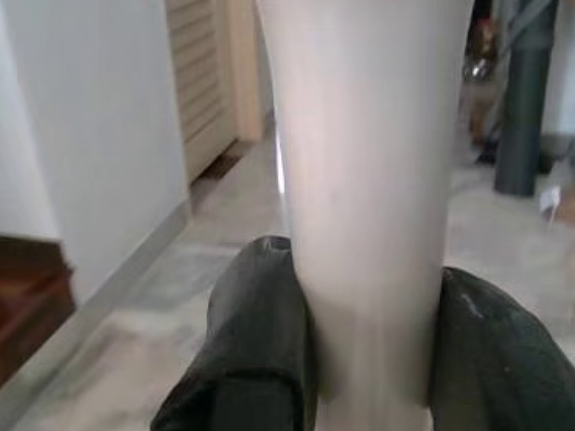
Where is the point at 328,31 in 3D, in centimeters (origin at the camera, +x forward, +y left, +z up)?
(6.6, -0.4, 1.9)

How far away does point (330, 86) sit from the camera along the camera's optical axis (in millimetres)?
70

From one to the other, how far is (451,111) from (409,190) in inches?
0.42

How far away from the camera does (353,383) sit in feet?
0.29

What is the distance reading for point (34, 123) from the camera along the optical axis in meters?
1.13

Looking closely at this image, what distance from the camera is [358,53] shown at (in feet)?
0.22

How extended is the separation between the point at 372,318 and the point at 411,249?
11 millimetres

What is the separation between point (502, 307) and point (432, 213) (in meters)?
0.02

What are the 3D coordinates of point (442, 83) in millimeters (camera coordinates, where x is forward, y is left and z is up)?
(71, -17, 15)

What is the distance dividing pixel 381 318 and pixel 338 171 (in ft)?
0.07

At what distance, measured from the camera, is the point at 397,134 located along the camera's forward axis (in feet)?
0.23

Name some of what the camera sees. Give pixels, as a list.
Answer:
- louvred door (191, 22)

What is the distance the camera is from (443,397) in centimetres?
8.4

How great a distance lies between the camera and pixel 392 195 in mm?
74

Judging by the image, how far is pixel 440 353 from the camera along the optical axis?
3.42 inches
